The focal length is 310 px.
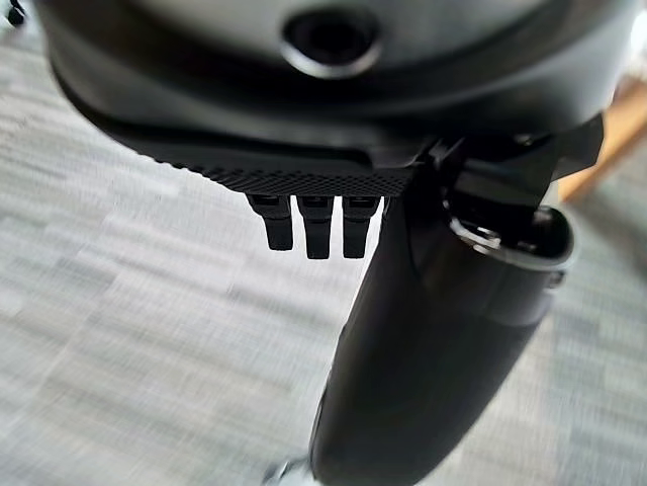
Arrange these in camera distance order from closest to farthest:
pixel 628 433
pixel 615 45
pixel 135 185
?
pixel 615 45 → pixel 628 433 → pixel 135 185

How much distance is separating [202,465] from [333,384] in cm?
56.7

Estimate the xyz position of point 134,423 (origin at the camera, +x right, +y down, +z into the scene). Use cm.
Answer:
(-34.8, 28.9, 52.3)

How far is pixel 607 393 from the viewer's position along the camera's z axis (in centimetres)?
59.9

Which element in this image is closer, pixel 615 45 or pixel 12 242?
pixel 615 45

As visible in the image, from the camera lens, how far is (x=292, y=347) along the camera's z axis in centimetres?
59.9

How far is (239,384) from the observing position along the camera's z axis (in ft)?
1.84

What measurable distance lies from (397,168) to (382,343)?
0.127ft

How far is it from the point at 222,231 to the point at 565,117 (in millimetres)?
711

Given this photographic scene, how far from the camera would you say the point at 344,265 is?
0.68m

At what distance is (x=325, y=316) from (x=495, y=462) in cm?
39.3

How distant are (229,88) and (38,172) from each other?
3.383 feet

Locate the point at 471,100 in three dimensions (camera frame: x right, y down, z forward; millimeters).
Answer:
(21, -24, 48)

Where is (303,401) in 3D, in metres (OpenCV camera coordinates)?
(-0.063, 0.266, 0.556)

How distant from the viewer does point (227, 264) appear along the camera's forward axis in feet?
2.18

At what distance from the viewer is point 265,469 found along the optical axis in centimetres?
50.6

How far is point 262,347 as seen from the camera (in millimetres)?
594

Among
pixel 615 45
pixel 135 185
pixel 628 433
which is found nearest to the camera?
pixel 615 45

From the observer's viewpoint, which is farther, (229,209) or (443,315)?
(229,209)

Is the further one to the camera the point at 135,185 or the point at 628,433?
the point at 135,185

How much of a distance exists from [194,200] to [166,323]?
29.3 cm

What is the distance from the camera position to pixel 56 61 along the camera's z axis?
0.05 m

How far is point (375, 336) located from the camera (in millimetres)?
70
